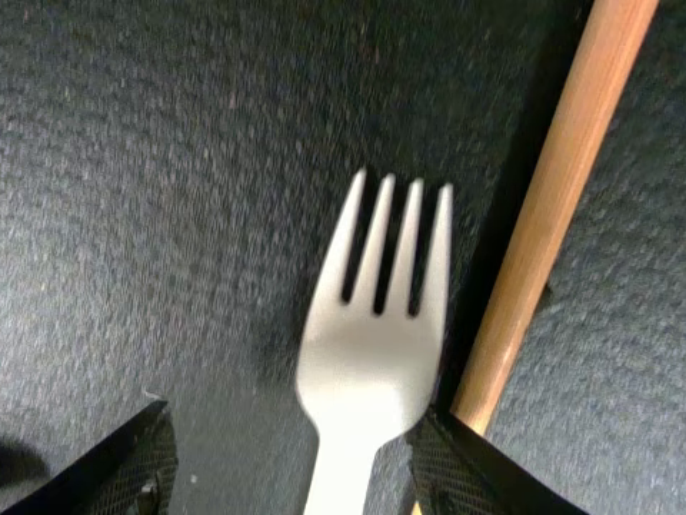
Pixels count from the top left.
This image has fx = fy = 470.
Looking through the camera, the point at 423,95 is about 8.4 centimetres away.
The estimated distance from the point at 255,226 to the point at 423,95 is 4.1 centimetres.
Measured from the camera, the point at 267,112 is 8.7 centimetres away.
